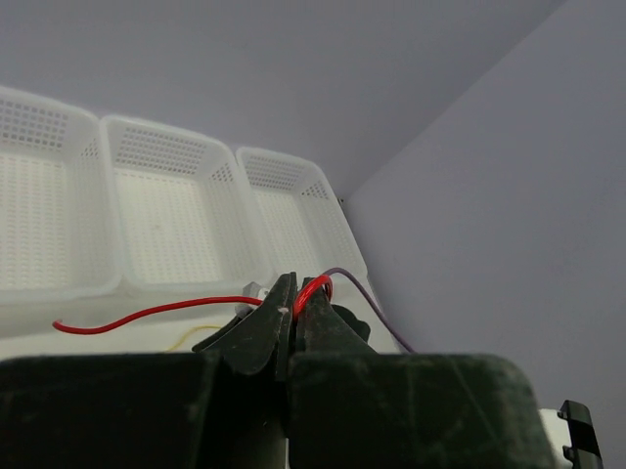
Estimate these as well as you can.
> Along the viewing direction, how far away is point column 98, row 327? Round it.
0.57 meters.
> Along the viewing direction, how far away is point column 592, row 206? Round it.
0.73 meters.
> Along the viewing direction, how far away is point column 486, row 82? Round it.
0.90 meters.
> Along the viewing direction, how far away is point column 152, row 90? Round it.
0.66 meters.
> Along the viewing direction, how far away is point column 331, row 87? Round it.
0.79 meters.
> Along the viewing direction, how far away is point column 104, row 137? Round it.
0.63 meters.
